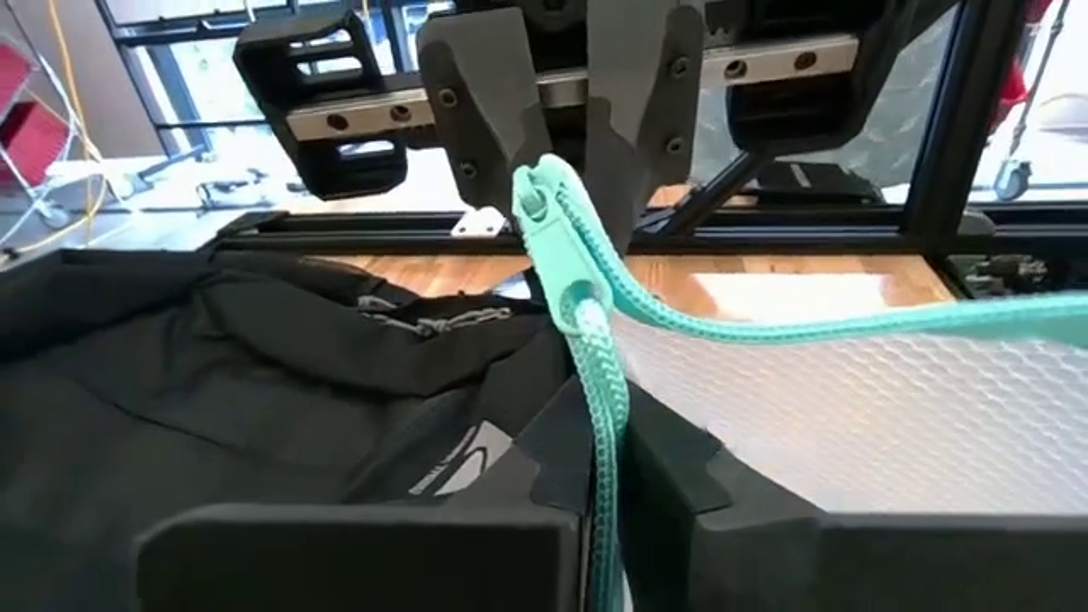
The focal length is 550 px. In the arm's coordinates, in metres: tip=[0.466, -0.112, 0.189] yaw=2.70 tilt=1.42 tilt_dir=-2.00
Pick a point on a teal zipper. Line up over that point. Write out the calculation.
Teal zipper: at (585, 368)
Going straight down, the gripper lands at: (600, 406)
Offset right in the image ≈ -0.002 m
Offset up in the image ≈ -0.014 m (measured in the arm's xy plane; from this camera angle, the point appears above the landing spot)
Image right, in the arm's axes = (cos(yaw), sin(yaw)) = (cos(2.70), sin(2.70)) = (-0.904, 0.427)
Image up, in the arm's axes = (-sin(yaw), cos(yaw)) = (-0.427, -0.904)
Move = offset right × image right + offset up × image up = -0.002 × (-0.904, 0.427) + (-0.014) × (-0.427, -0.904) = (0.008, 0.012) m
Goal = tip + move = (0.466, -0.112) + (0.008, 0.012) = (0.474, -0.100) m
Length of the move = √(0.008² + 0.012²) = 0.014 m
Already lined up (within 0.02 m)? 0.014 < 0.02, so yes
